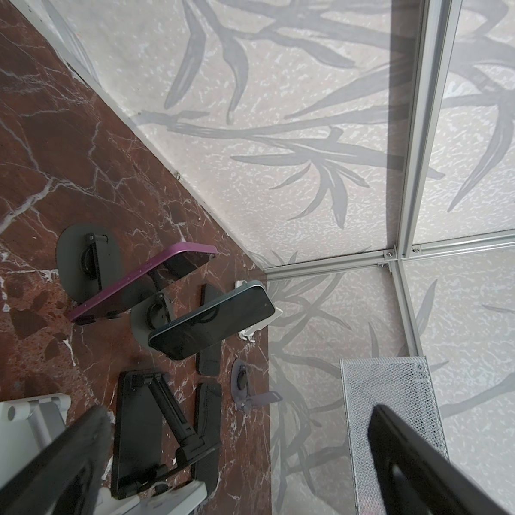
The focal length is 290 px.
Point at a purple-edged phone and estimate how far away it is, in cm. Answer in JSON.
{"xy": [185, 256], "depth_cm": 24.5}
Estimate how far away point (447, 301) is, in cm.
72.4
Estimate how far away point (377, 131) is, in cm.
46.3
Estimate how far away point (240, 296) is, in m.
0.323
